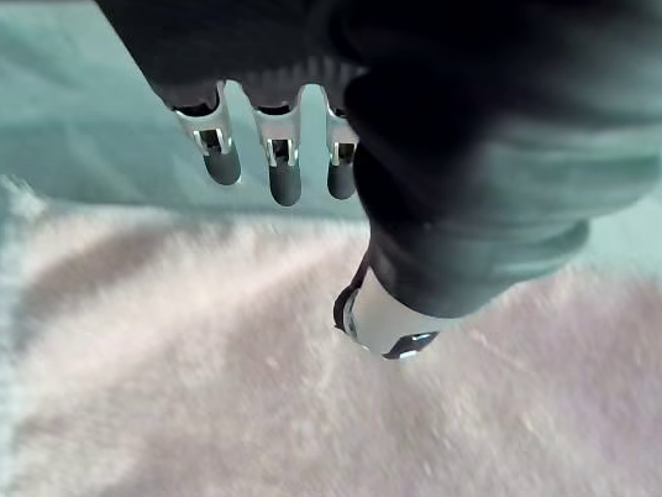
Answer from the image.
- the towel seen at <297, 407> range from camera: 19.3 cm.
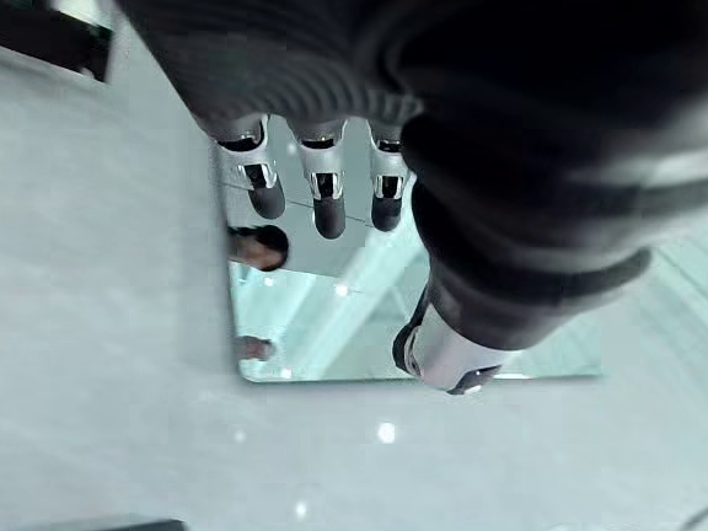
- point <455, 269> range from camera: 8.2 cm.
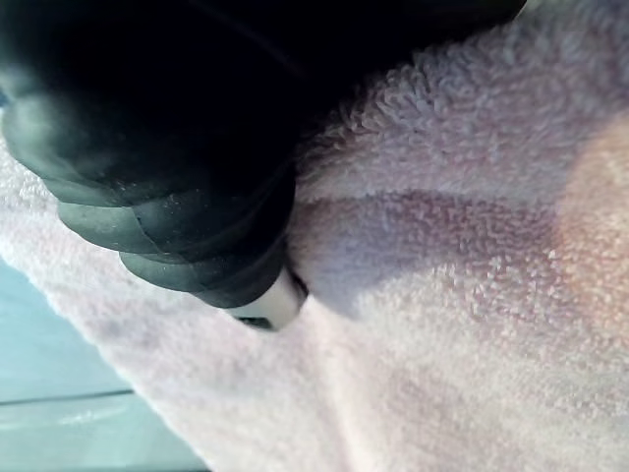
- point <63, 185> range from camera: 6.1 cm.
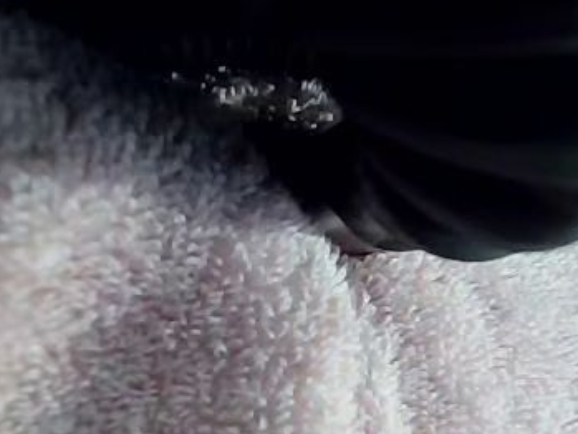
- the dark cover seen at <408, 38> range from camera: 6.1 cm.
